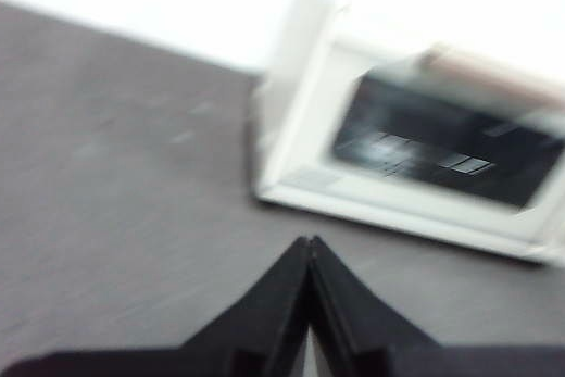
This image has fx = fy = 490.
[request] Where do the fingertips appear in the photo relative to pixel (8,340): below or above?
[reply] above
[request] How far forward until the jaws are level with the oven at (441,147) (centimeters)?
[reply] 30.7
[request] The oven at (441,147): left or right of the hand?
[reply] right
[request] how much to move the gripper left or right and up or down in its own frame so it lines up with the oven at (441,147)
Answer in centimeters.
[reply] right by 11.8, down by 7.8
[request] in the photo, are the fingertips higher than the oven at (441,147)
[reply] no
